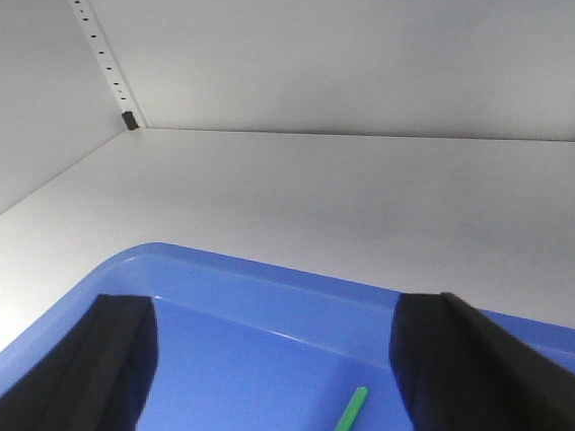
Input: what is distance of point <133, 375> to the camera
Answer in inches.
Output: 3.7 inches
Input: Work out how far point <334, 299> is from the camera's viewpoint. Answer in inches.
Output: 10.2 inches
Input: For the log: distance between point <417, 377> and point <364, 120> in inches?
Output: 15.2 inches
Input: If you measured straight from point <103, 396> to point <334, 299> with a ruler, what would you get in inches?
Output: 7.3 inches
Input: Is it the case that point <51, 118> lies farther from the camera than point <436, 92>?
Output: yes
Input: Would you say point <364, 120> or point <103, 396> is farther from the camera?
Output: point <364, 120>
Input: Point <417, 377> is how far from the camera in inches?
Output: 3.8 inches
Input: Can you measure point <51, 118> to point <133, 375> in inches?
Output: 21.4 inches
